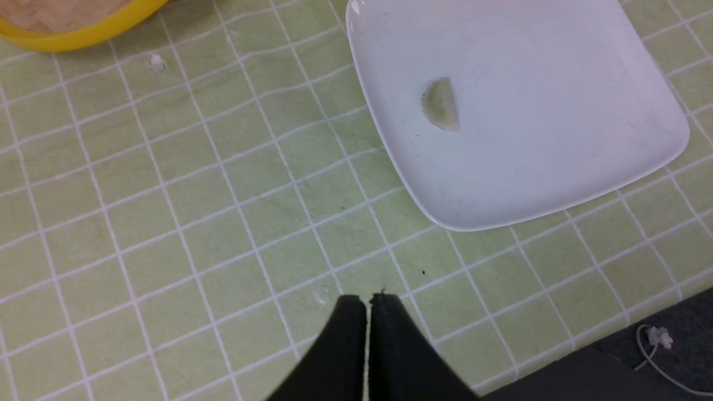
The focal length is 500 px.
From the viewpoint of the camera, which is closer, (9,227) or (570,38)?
(9,227)

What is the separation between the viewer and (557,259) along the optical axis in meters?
0.395

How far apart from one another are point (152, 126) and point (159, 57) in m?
0.065

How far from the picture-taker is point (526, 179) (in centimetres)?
40.8

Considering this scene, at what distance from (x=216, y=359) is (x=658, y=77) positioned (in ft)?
1.371

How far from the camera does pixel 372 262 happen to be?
0.391 meters

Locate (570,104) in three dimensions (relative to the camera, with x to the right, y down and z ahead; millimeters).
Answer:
(179, -87, 427)

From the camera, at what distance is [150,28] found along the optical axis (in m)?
0.443

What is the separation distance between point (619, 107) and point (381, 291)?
25.5 centimetres

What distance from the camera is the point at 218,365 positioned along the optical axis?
1.204ft

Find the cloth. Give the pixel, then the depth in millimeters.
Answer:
(166, 211), 398 millimeters

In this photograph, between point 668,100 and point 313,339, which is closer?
point 313,339

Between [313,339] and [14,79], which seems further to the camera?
[14,79]

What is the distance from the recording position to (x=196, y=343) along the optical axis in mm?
371

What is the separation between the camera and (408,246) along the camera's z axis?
0.394 m

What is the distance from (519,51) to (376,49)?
125mm

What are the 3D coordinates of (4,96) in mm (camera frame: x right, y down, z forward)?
(-297, -93, 422)

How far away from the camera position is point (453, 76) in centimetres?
43.2
